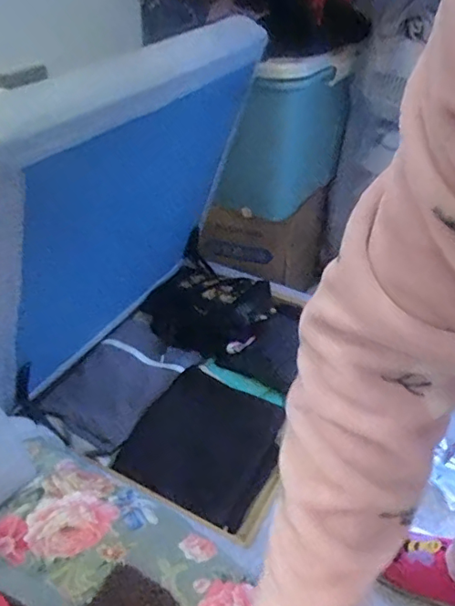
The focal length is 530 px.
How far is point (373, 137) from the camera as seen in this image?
1.291 m

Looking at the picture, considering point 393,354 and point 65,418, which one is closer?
point 393,354

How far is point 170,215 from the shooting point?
1.143 meters

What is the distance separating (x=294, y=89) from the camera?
3.947ft

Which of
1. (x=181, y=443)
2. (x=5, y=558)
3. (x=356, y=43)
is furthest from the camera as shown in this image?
(x=356, y=43)

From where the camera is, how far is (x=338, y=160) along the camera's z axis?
1492mm

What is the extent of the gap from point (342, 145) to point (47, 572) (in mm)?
1249

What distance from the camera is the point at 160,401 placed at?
105.8 centimetres

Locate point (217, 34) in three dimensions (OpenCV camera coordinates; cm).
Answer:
(-1.7, -43.9, 87.8)

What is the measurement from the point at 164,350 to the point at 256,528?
446 mm

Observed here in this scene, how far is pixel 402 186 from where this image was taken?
291 mm

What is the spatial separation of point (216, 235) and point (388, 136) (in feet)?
1.546

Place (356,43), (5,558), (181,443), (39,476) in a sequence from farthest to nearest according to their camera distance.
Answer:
(356,43) > (181,443) > (39,476) > (5,558)

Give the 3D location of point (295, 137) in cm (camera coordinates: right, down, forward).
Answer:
(16.8, -40.9, 132.5)

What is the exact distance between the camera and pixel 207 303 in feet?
3.964

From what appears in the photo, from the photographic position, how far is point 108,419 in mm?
990

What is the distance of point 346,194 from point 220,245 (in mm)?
487

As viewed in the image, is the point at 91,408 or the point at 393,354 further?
the point at 91,408

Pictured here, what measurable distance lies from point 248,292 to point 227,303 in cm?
6.3

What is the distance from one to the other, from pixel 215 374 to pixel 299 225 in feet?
1.911

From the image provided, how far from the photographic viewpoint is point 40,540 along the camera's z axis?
607 millimetres

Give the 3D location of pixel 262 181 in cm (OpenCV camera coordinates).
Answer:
(8.6, -30.3, 134.1)

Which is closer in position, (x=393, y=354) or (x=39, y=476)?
(x=393, y=354)
